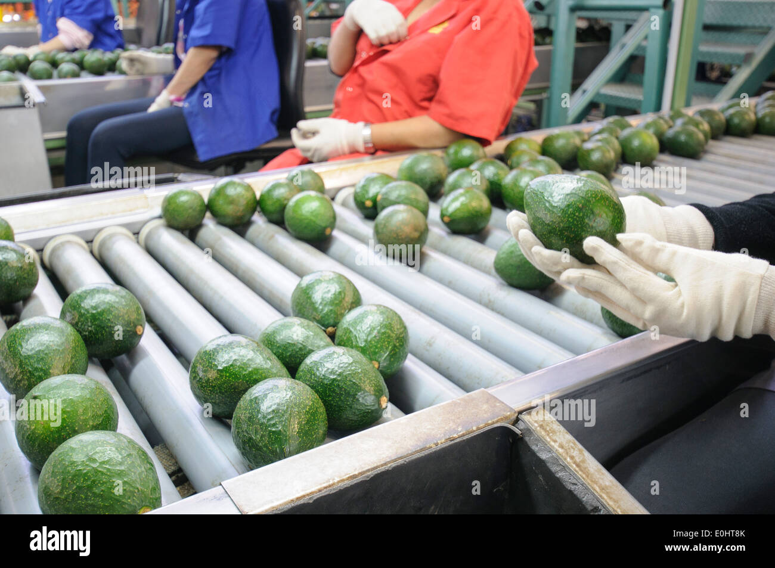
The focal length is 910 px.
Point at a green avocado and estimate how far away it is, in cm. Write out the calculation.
Position in the image: (230, 371)
Edges: (191, 391), (270, 351)
Size in pixels = sqrt((270 - 191)**2 + (391 - 351)**2) = 89 px
Real size ~ 8.7 cm
Depth = focal length * real size / size in pixels = 910 * 8.7 / 89 = 89.0 cm
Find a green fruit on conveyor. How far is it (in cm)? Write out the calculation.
Position in the image: (98, 477)
Edges: (38, 480), (157, 475)
Size in pixels = sqrt((157 - 38)**2 + (480 - 475)**2) = 119 px
Real size ~ 10.0 cm
Depth = focal length * real size / size in pixels = 910 * 10.0 / 119 = 76.5 cm
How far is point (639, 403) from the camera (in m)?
0.964
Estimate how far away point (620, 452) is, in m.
0.966
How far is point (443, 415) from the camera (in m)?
0.826
